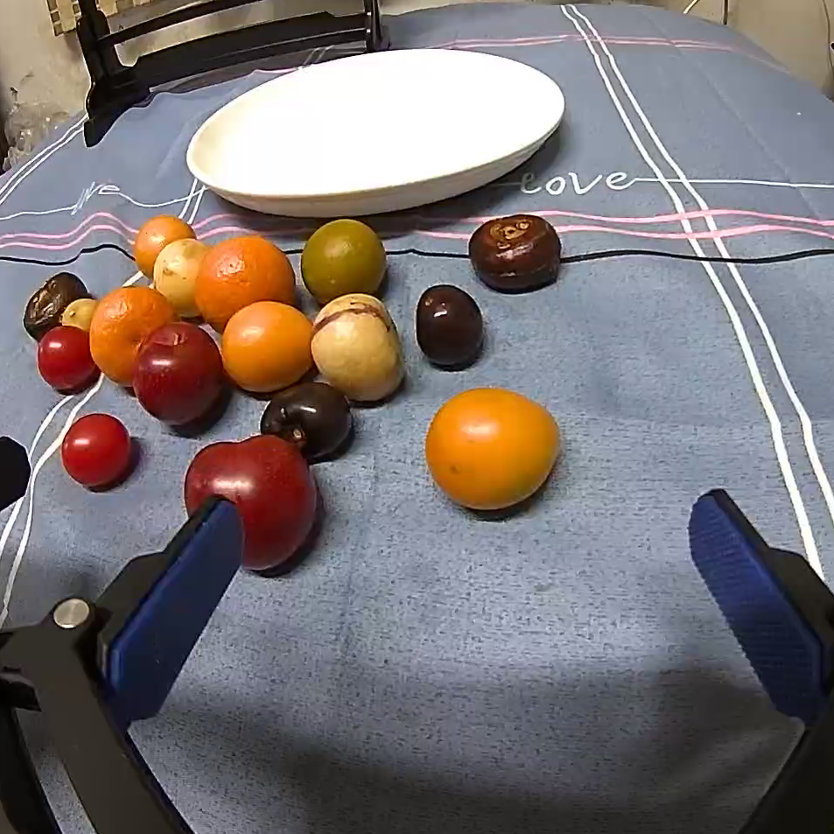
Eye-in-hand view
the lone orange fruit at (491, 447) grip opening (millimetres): 40
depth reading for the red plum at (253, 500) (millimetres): 138
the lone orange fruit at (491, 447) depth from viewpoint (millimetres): 148
